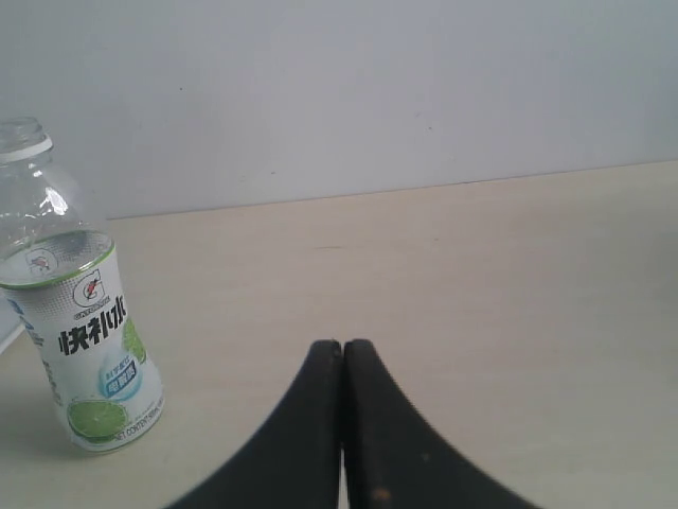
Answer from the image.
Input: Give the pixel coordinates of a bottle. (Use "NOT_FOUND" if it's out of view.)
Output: <78, 319>
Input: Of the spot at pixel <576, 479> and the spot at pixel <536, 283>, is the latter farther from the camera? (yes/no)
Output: Yes
